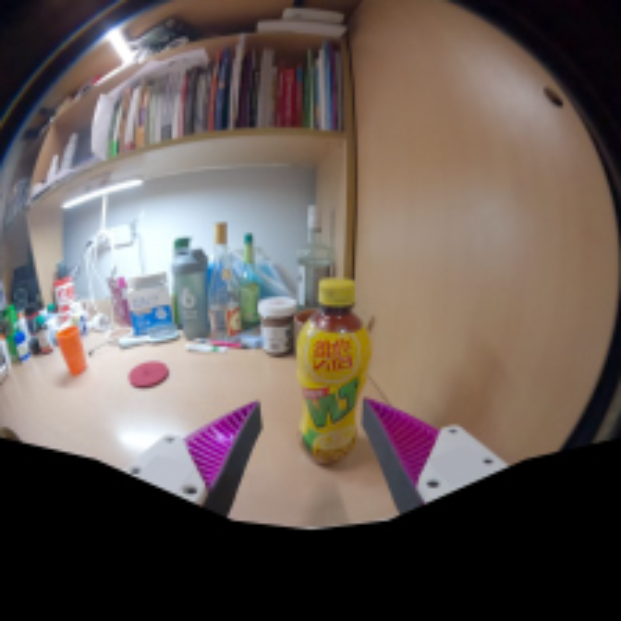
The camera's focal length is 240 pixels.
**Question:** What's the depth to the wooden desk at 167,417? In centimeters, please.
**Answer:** 28.8

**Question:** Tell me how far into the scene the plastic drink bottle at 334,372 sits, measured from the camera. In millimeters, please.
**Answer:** 198

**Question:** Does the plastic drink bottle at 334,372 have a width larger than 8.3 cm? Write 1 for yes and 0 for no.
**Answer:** 0

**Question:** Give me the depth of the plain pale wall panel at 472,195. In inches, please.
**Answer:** 7.0

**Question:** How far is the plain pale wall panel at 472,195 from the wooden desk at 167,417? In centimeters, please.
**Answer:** 47.5

